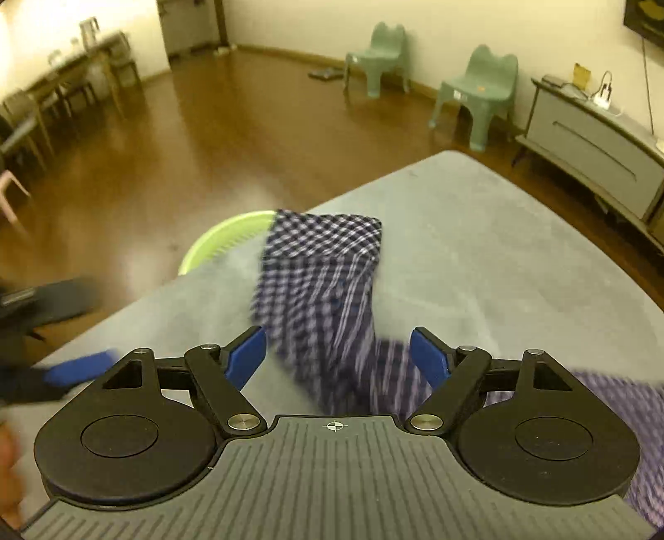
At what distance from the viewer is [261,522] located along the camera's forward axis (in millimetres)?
37

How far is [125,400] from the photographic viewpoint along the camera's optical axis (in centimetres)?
5.7

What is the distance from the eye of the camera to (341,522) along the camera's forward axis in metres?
0.038

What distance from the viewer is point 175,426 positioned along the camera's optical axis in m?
0.053

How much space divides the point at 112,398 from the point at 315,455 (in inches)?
2.03

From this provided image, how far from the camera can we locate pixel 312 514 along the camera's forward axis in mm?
40

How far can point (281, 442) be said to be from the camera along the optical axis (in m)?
0.055

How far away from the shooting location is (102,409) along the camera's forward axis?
52 mm

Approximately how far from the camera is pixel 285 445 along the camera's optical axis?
0.178ft

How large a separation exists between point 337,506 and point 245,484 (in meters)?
0.017

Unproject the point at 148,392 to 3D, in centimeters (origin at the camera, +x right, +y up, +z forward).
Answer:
(-4.7, -2.9, 6.2)

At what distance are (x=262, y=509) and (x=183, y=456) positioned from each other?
0.019 m

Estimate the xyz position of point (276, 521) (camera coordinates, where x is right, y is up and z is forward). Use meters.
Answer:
(-0.010, -0.040, 0.038)

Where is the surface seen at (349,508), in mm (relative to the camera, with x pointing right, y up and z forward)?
(2, -40, 42)

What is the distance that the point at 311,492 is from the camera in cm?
4.5
